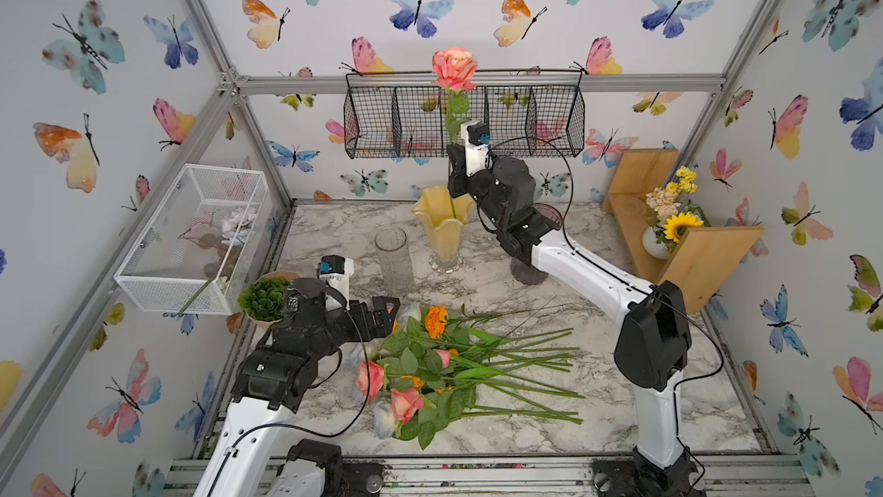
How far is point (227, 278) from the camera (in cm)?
66.2
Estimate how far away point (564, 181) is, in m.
1.20
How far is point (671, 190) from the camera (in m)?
0.88
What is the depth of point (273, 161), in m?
1.15
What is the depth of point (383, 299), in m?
0.65
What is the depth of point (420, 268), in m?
1.08
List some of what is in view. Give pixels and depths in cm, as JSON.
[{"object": "orange marigold flower", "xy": [436, 318], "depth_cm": 88.0}, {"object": "clear glass vase", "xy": [391, 242], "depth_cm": 95.5}, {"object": "pink rose", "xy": [372, 374], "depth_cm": 76.6}, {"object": "sunflower bouquet in white vase", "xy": [669, 220], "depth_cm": 83.8}]
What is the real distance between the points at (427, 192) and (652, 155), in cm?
61.0
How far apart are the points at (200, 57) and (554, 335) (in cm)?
101.9
